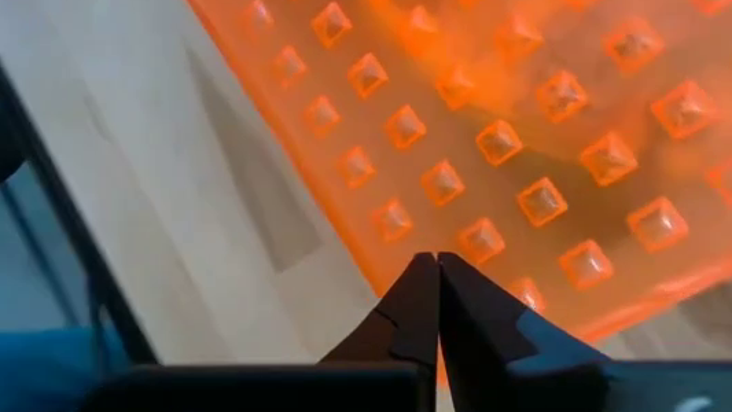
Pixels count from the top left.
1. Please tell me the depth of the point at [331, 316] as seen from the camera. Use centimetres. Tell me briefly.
Somewhere near 18.5 centimeters.
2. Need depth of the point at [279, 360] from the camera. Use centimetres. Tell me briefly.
The depth is 20.1 centimeters.
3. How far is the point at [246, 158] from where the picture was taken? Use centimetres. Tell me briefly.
Maybe 18.7 centimeters.
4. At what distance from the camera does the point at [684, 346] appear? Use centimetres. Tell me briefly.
About 13.3 centimeters from the camera.
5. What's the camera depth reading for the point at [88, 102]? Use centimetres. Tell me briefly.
The point at [88, 102] sits about 23.1 centimeters away.
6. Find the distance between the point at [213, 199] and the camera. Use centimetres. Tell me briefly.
The depth is 19.8 centimeters.
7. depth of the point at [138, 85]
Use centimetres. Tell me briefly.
Estimated at 21.3 centimeters.
